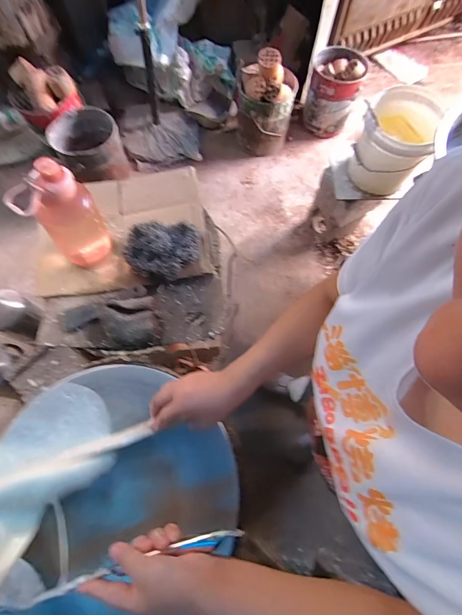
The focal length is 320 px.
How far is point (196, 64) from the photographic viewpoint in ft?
5.82

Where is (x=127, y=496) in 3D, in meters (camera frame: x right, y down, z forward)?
(-0.151, 0.274, 0.465)

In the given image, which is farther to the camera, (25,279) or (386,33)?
(386,33)

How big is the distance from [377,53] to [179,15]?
1321 mm

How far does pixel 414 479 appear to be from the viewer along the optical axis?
23.5 cm

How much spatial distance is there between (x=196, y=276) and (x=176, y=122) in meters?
1.55

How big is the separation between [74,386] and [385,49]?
2.76m

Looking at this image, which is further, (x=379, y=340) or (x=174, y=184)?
(x=174, y=184)

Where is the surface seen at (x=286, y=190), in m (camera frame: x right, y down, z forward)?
(0.311, -0.653, 1.786)

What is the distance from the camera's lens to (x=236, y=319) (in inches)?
56.87

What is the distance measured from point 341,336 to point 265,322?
3.692 ft

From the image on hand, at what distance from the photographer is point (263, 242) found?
5.325 feet

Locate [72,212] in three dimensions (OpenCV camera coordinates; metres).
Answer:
(-0.300, -0.181, 0.608)

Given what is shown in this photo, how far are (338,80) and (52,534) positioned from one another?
2116 millimetres

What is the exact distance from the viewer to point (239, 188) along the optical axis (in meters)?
1.78

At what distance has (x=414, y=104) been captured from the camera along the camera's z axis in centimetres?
109.5

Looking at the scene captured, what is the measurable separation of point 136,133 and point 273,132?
30.52 inches

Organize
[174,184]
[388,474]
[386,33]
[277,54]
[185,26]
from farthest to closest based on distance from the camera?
[386,33] > [185,26] > [277,54] > [174,184] > [388,474]

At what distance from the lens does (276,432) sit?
4.094 feet

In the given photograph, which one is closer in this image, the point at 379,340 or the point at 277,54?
the point at 379,340

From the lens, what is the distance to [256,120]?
5.327 feet

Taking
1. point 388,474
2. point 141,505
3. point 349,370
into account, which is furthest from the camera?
point 141,505

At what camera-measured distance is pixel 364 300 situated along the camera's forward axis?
0.30 m
